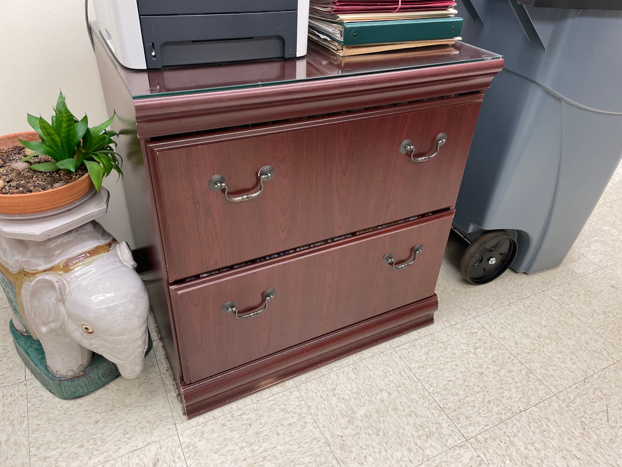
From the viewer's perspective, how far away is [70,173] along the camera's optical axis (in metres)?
0.87

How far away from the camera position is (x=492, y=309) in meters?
1.38

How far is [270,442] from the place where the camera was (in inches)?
38.9

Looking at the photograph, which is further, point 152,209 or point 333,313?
point 333,313

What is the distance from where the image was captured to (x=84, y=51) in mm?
1060

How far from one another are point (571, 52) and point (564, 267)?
2.73 ft

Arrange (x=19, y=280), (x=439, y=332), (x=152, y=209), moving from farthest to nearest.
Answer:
1. (x=439, y=332)
2. (x=19, y=280)
3. (x=152, y=209)

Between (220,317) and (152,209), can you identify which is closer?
(152,209)

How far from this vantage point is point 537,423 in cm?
106

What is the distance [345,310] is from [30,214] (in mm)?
716

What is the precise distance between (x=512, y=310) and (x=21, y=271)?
1.33m

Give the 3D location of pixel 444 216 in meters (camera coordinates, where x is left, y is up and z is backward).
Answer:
(-0.33, 0.04, -1.08)

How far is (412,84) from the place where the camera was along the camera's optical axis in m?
0.80

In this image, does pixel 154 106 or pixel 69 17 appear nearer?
pixel 154 106

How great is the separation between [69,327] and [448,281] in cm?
112

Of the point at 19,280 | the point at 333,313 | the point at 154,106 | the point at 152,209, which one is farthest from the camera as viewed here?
the point at 333,313

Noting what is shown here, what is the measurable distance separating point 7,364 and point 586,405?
148 centimetres

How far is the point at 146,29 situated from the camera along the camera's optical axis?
0.67m

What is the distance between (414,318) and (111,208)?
0.94 meters

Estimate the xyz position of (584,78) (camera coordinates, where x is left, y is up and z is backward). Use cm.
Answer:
(-67, 38, -106)

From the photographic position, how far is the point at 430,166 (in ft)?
3.16

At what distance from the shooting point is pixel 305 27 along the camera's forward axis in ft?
2.53

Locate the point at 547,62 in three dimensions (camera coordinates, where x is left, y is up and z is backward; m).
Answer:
(-0.56, 0.40, -1.03)
